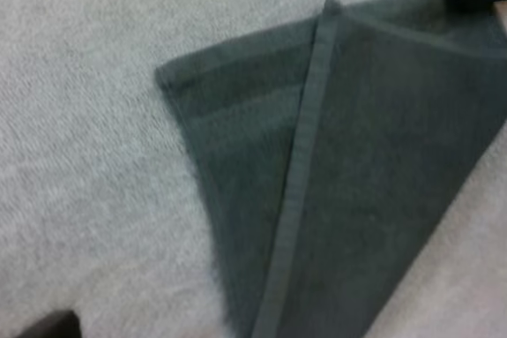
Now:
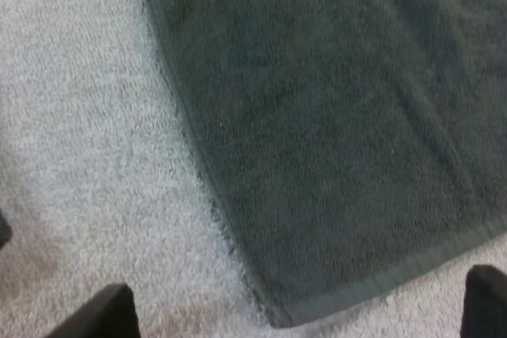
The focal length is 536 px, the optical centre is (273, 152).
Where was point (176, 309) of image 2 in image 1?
out of view
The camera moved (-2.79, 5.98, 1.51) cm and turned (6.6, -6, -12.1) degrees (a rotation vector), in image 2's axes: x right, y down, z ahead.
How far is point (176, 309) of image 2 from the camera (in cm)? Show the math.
In image 1: out of view, so can't triangulate
Depth by eye ~ 24.2 cm
